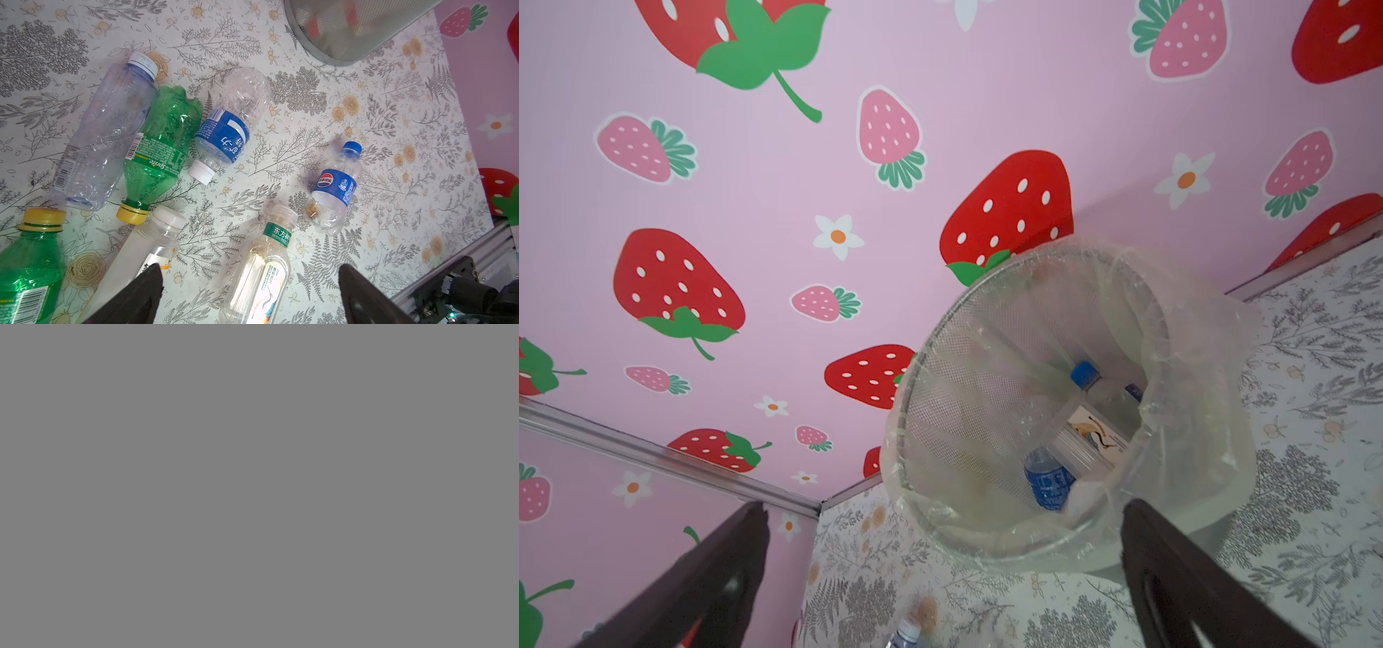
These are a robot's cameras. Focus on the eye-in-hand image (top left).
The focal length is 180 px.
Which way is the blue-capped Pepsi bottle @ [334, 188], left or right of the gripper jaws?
Right.
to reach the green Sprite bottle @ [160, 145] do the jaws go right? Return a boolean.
False
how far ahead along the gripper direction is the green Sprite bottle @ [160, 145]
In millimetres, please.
134 mm.
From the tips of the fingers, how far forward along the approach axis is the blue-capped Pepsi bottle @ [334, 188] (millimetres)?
175 mm.
